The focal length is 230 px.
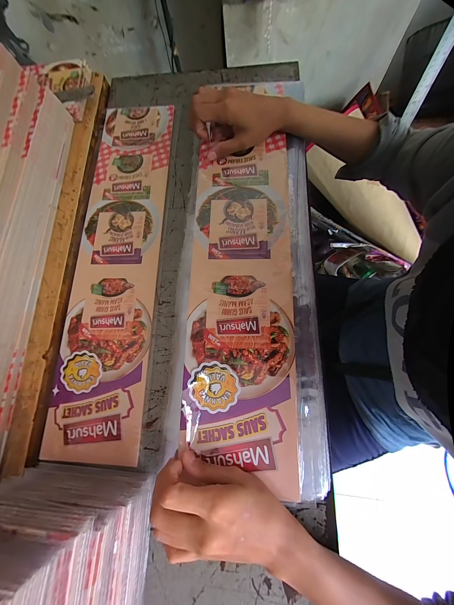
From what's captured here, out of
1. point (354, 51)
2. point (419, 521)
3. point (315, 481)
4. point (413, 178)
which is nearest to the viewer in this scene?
point (315, 481)

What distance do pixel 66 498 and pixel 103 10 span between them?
1104 mm

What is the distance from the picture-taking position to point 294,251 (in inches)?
11.29

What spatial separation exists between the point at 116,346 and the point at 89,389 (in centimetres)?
6.2

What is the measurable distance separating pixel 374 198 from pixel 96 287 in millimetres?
782

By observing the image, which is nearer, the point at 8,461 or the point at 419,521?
the point at 8,461

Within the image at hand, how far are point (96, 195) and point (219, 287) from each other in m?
0.265

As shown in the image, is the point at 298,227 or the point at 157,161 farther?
the point at 157,161

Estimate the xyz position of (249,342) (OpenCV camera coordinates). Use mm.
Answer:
(26, 46, 259)

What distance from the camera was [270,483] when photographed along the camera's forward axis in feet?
0.756

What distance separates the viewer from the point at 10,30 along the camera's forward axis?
71.8 centimetres

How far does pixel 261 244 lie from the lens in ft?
0.939

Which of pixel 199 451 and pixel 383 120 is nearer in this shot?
pixel 199 451

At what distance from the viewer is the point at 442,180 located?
26.7 centimetres

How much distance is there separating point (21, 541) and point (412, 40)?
1.067 m

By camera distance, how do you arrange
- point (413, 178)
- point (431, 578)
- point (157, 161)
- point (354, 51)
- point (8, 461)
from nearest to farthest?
point (8, 461) < point (413, 178) < point (157, 161) < point (354, 51) < point (431, 578)

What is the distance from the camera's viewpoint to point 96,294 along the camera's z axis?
1.059ft

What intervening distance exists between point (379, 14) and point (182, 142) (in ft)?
1.758

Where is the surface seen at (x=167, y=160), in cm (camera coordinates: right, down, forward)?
(-9.7, -23.1, 36.9)

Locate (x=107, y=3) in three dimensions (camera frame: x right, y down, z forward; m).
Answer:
(-0.328, -0.821, 0.621)

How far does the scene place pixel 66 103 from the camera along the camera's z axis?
1.241 feet

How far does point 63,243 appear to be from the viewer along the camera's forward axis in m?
0.341

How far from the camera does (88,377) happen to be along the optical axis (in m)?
0.297
